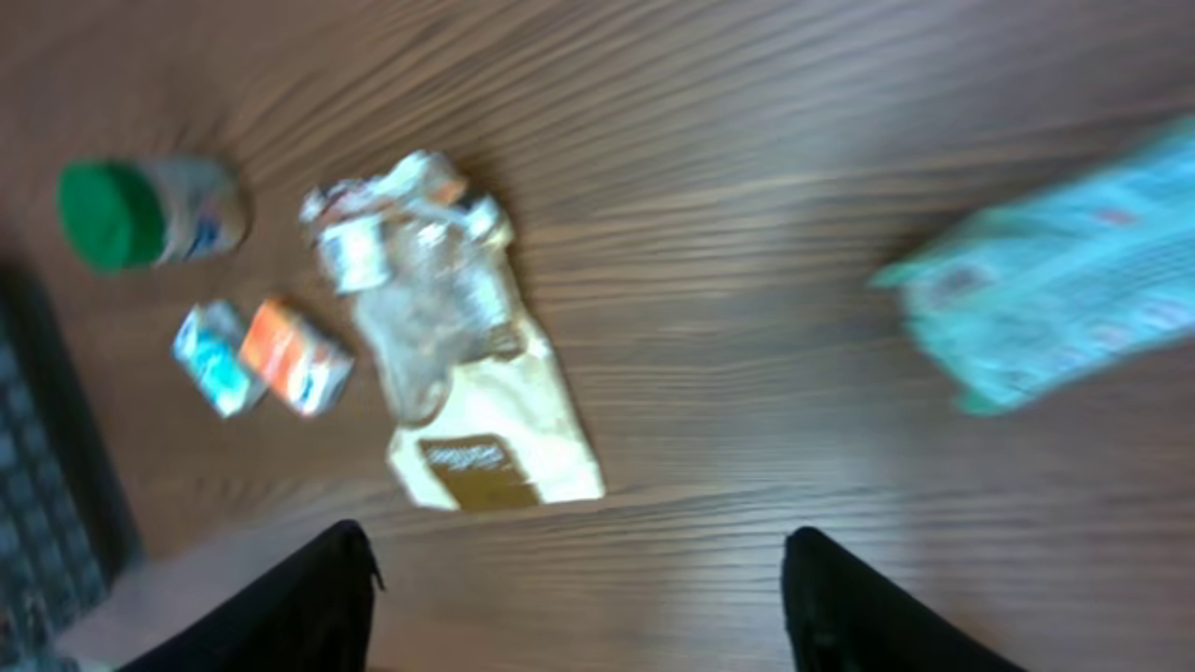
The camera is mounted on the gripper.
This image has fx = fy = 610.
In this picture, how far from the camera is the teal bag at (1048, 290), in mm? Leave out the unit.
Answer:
234
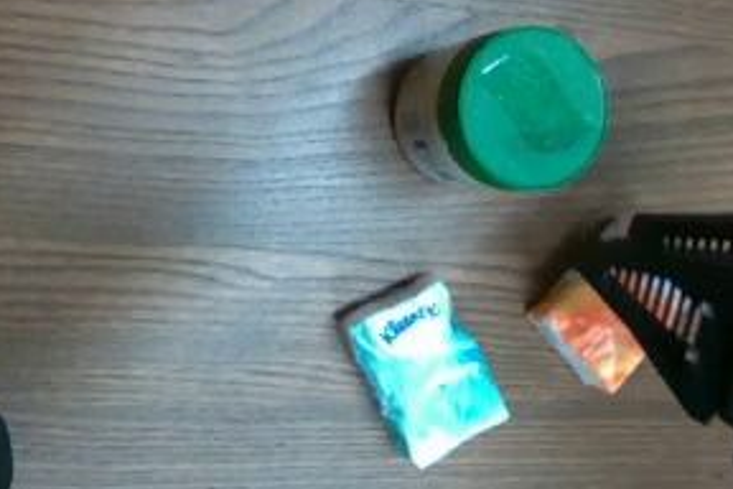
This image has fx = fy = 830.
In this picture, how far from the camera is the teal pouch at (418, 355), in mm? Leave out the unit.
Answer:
368
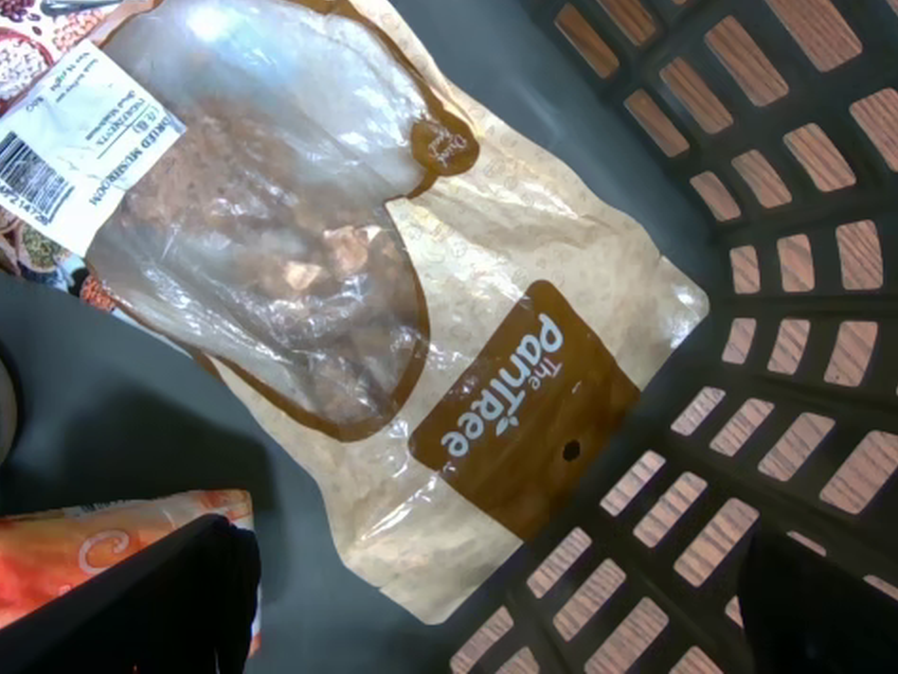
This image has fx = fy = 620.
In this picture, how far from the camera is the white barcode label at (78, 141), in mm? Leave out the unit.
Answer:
165
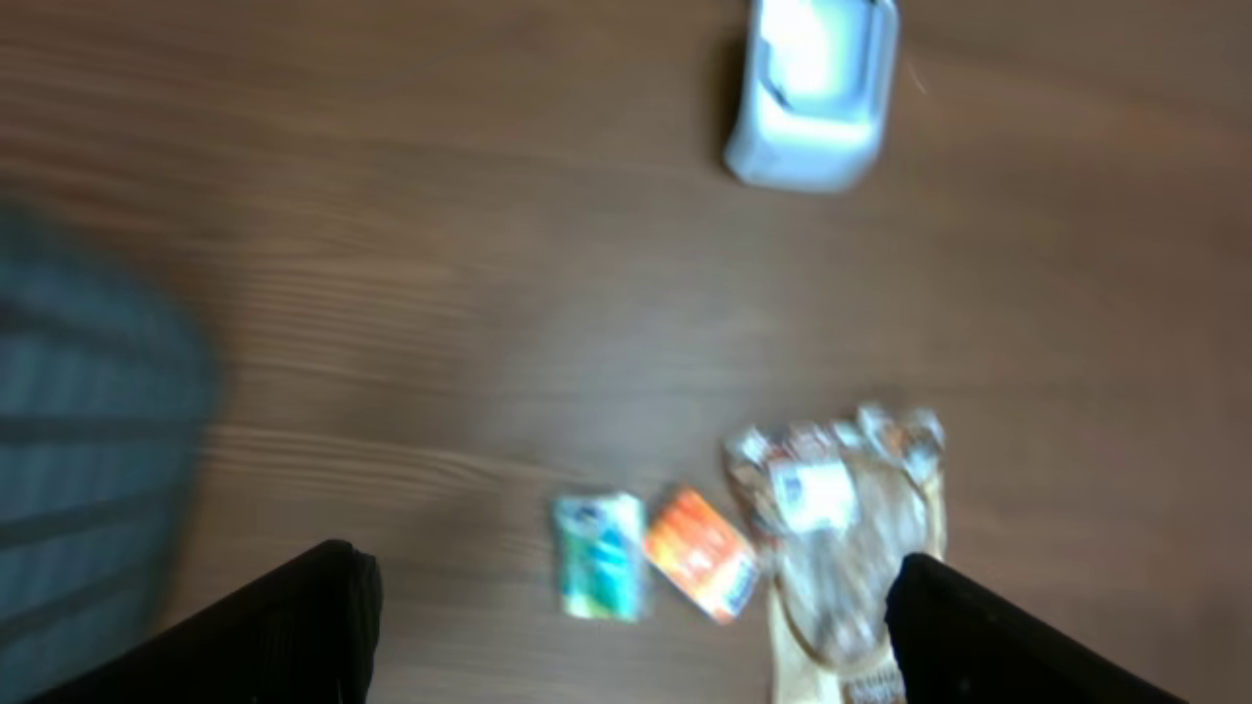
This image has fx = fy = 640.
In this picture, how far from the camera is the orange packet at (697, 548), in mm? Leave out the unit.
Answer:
405
